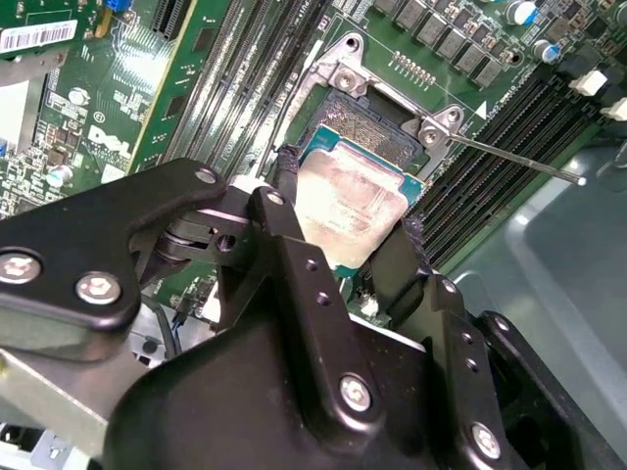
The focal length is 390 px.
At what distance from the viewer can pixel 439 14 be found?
0.151 meters

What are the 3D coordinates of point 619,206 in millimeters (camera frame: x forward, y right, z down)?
(160, 128, -11)

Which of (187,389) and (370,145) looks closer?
(187,389)

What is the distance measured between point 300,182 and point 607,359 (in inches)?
4.92

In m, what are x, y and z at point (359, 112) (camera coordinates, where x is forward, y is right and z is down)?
(0.173, 0.021, -0.054)

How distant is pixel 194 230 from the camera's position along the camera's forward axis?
0.099 metres

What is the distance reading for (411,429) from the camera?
71 mm

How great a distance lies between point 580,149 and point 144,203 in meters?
0.196

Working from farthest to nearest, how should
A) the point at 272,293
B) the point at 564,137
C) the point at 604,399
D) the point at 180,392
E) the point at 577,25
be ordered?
the point at 564,137
the point at 577,25
the point at 604,399
the point at 272,293
the point at 180,392

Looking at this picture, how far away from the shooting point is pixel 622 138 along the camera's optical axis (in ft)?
0.560

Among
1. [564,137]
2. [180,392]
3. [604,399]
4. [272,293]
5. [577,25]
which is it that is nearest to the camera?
[180,392]

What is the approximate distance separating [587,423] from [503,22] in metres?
0.144

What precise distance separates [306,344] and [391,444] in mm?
22

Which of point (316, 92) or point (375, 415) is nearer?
point (375, 415)

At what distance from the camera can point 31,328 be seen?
0.180 ft

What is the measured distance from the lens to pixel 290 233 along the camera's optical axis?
0.099 metres

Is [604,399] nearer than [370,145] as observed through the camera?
Yes

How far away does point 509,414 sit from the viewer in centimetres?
9.7

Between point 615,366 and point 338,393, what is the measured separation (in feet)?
0.411

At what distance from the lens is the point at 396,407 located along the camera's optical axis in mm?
73

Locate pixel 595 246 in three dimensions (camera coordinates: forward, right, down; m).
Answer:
(0.161, 0.118, 0.006)

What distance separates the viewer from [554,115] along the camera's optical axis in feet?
0.561

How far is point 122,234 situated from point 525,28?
16.8 centimetres
